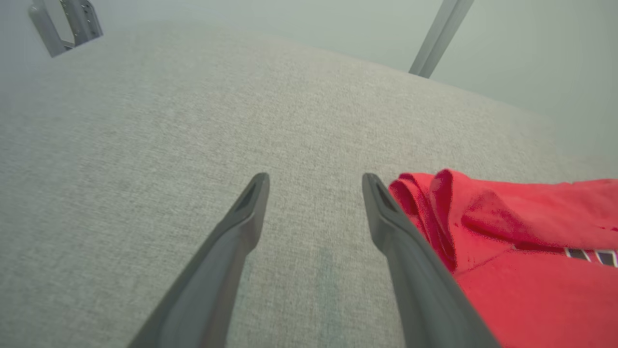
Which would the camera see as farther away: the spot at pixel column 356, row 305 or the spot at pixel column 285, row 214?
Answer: The spot at pixel column 285, row 214.
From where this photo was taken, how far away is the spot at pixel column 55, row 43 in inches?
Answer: About 22.1 inches.
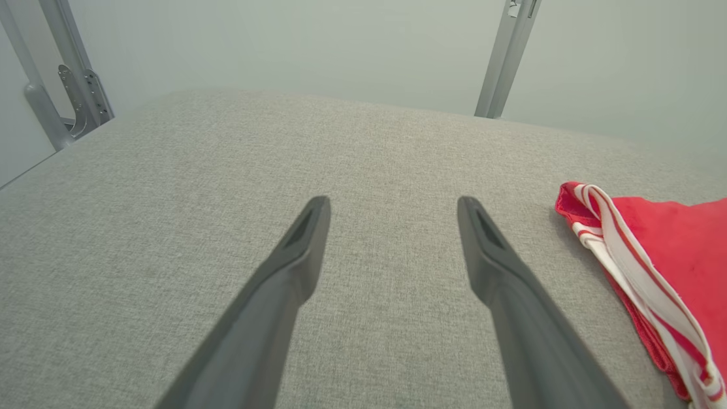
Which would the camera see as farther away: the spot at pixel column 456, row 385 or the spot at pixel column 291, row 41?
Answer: The spot at pixel column 291, row 41.
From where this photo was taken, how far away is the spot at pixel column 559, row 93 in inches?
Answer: About 26.6 inches.
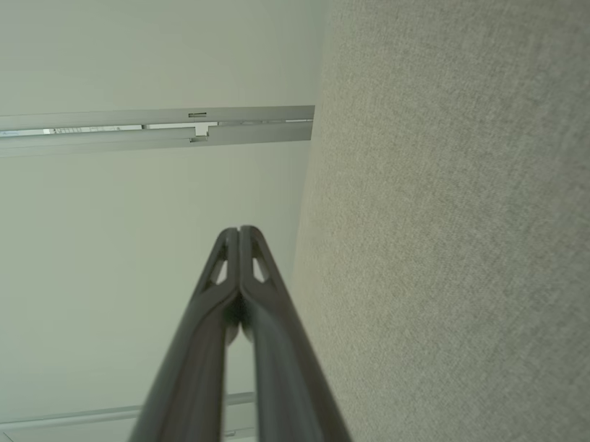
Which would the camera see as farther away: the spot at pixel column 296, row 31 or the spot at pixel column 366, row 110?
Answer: The spot at pixel column 296, row 31.
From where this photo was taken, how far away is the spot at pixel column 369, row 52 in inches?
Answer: About 9.8 inches.
